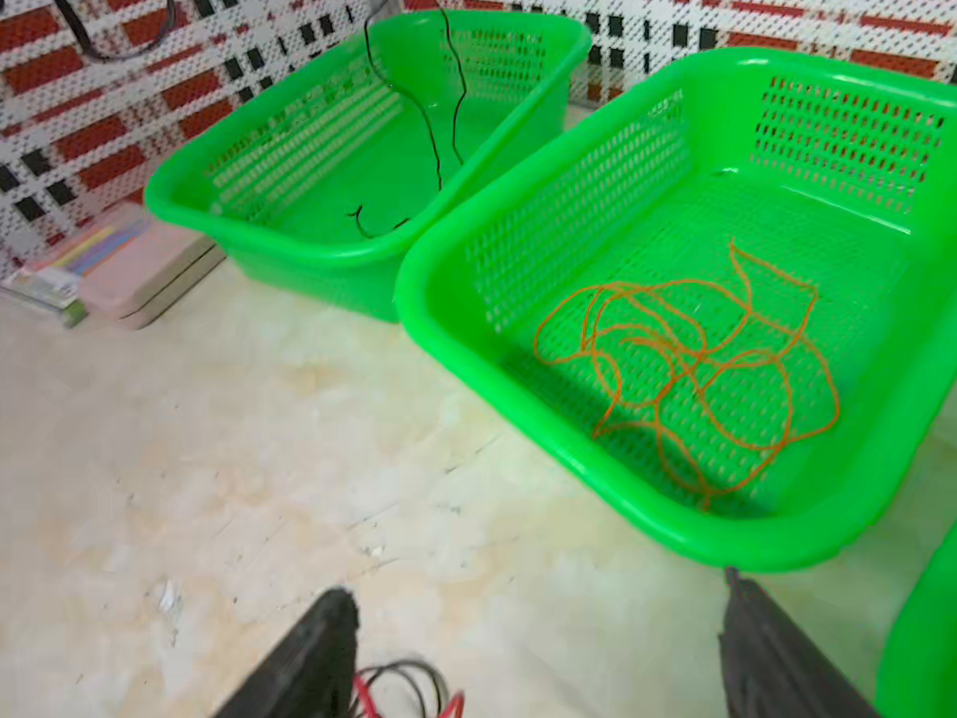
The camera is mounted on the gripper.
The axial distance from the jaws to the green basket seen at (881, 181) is 35.9 cm.
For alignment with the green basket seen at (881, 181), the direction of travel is right.
